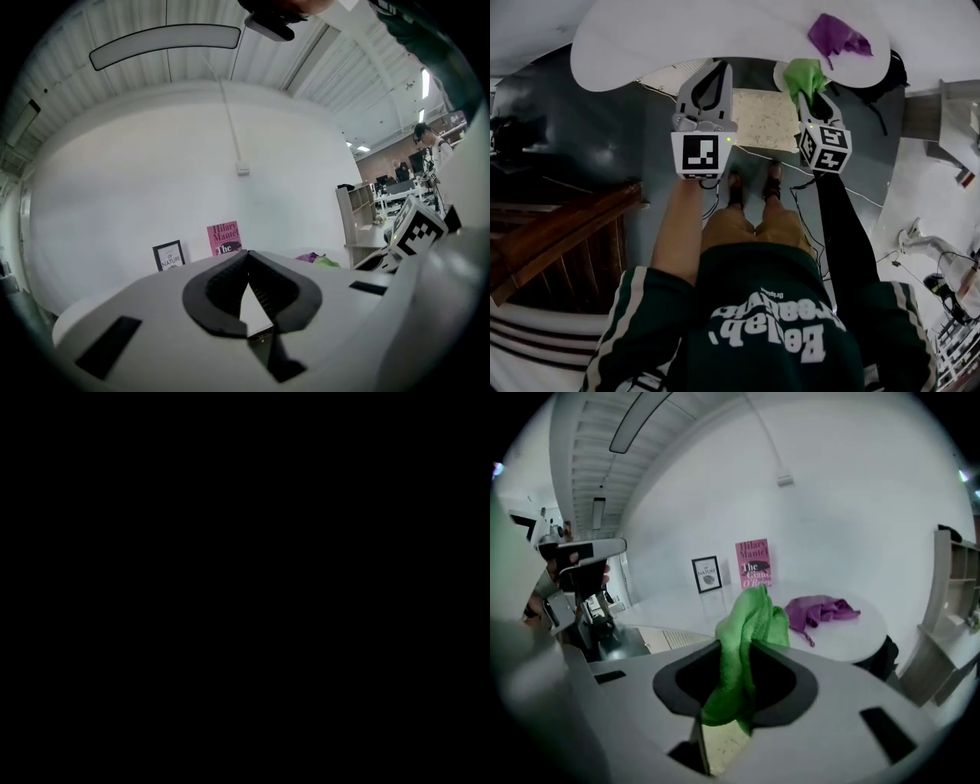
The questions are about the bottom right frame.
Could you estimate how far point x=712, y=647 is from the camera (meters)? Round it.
0.08m.

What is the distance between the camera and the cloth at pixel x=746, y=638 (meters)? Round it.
0.10m.

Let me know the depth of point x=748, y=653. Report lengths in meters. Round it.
0.09m.

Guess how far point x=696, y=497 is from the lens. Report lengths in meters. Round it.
0.74m.

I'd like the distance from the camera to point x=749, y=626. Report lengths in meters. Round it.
0.10m.

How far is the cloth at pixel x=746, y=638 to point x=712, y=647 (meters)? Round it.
0.03m.

